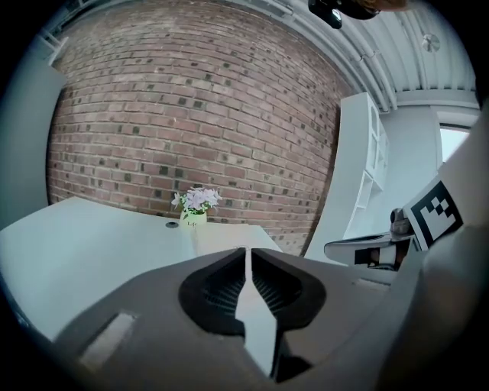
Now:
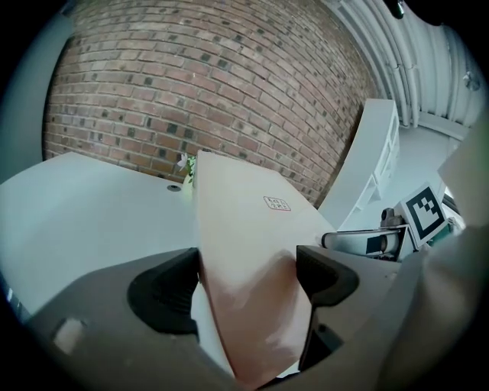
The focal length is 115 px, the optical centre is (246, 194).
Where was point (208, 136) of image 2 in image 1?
[197, 172]
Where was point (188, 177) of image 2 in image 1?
[183, 213]
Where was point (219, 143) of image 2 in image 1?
[208, 177]
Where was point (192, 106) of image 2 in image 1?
[178, 148]
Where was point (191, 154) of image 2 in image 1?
[183, 191]
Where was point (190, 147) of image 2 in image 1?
[182, 185]
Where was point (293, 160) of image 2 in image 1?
[283, 178]
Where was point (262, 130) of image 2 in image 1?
[246, 157]
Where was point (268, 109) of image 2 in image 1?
[247, 137]
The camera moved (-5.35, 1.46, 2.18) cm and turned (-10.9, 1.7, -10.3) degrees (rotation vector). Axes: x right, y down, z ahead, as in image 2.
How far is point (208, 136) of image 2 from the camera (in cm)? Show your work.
Match in image 1: (197, 172)
Lens distortion: too large to triangulate
Depth by eye ~ 46.8 cm
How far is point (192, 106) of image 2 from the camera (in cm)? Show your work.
Match in image 1: (178, 148)
Lens distortion: too large to triangulate
Depth by eye ~ 38.7 cm
